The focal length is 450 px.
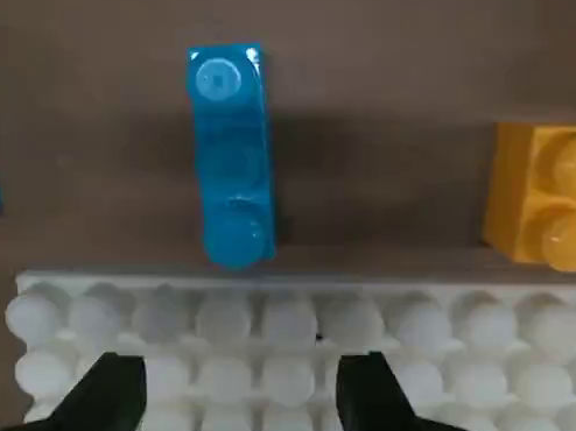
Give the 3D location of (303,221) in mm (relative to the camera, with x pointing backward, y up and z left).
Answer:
(-241, -3, -8)

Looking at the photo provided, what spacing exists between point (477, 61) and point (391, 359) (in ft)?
0.503

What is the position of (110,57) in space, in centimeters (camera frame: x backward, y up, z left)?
(-22.1, 7.9, 8.9)

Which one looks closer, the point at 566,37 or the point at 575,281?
the point at 566,37

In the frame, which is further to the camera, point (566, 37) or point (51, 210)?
point (51, 210)

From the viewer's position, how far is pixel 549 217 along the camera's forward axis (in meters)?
0.195

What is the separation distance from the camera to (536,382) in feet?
0.733

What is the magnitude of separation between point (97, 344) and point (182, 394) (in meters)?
0.052

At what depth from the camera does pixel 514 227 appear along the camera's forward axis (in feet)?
0.691

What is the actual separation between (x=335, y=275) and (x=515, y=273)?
0.099m

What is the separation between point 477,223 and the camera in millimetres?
242

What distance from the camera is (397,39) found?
0.219m

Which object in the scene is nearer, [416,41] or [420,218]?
[416,41]

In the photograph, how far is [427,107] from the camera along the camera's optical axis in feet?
0.745

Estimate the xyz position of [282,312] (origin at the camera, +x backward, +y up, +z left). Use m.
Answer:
(-0.213, -0.046, 0.003)

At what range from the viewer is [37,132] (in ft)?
0.755

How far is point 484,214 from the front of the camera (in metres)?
0.240

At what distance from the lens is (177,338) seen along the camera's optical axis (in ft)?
0.725

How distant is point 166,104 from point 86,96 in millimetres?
41

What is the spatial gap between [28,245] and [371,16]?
21.7 cm

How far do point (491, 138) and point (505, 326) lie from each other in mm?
93
